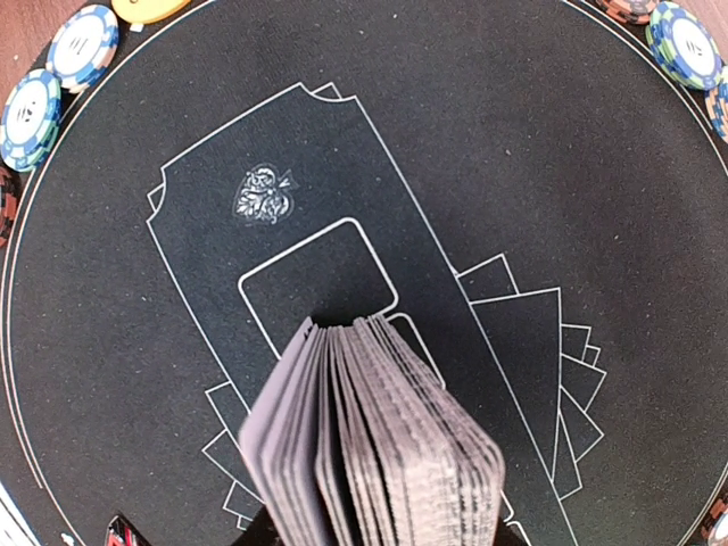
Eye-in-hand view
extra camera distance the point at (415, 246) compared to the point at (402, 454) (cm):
6
